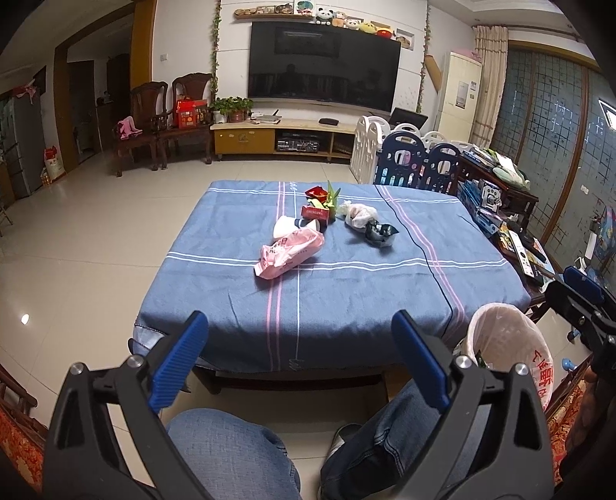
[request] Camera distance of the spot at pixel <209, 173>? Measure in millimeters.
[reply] 2040 mm.
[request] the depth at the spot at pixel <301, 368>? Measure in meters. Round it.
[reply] 0.41 m.
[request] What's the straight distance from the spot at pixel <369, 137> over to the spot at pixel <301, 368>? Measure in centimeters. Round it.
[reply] 178 cm.
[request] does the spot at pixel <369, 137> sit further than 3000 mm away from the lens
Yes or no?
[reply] No.
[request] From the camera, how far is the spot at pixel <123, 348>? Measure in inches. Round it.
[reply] 28 in.
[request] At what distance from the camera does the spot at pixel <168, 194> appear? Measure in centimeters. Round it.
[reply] 170 cm.
